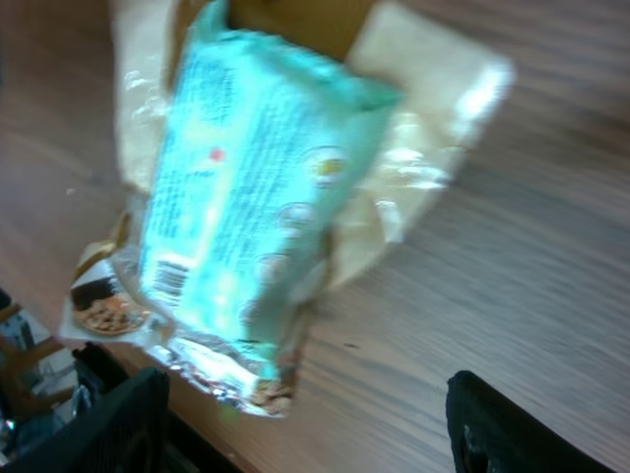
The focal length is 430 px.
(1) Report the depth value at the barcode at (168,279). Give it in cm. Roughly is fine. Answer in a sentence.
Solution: The camera sees the barcode at (168,279) at a depth of 17 centimetres.
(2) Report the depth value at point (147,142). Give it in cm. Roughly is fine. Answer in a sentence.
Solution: The camera sees point (147,142) at a depth of 18 centimetres.
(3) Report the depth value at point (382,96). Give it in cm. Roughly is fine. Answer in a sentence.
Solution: The camera sees point (382,96) at a depth of 13 centimetres.
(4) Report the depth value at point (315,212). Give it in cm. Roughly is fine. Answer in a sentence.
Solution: The camera sees point (315,212) at a depth of 13 centimetres.
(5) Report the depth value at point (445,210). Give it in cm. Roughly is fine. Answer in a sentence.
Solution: The camera sees point (445,210) at a depth of 15 centimetres.
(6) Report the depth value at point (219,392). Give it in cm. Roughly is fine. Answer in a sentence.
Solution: The camera sees point (219,392) at a depth of 24 centimetres.
